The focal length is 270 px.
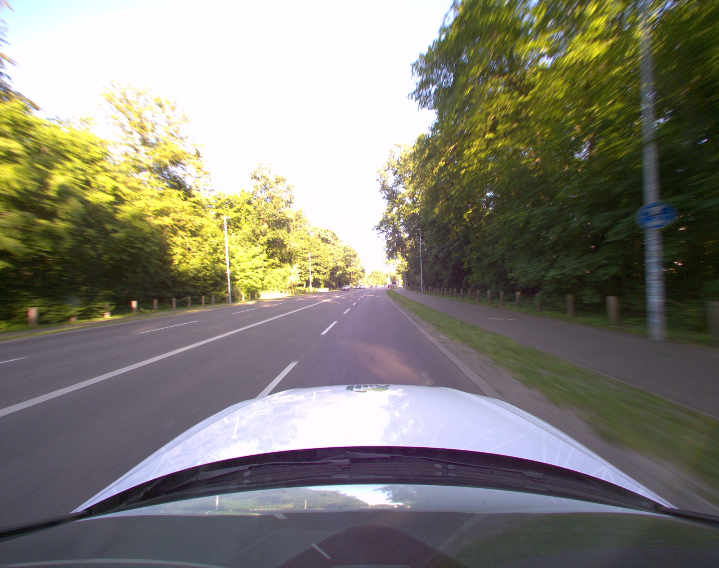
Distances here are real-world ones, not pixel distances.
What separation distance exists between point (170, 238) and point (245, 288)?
14.6 meters

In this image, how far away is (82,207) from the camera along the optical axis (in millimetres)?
10663

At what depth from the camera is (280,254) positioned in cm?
5665

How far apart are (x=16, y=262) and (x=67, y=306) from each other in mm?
2913

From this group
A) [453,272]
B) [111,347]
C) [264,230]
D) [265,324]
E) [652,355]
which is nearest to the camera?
[652,355]

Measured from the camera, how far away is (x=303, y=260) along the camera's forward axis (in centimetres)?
6325

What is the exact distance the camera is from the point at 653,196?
7.40m

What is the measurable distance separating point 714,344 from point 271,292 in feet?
131

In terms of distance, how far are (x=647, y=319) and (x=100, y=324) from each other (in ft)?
67.0

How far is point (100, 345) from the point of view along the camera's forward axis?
7158mm

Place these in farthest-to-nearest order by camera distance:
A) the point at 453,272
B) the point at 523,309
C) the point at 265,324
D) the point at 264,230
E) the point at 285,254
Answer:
the point at 285,254 > the point at 264,230 > the point at 453,272 > the point at 523,309 > the point at 265,324

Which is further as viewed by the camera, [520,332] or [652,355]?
[520,332]

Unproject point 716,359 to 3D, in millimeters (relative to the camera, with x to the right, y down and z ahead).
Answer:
(6139, 1327, 4689)

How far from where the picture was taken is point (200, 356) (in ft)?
19.4

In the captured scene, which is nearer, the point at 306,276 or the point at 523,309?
the point at 523,309

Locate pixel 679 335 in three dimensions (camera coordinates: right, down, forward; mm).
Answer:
(7274, 1205, 6206)

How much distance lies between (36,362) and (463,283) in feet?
88.6

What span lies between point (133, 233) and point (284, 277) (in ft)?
105

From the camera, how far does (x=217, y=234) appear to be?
2764 centimetres

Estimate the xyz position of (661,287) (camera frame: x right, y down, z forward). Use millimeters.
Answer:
(9865, 169, 8921)

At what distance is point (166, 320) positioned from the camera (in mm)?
12733

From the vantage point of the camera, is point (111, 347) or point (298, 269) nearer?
point (111, 347)

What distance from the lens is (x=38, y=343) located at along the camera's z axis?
7664 millimetres
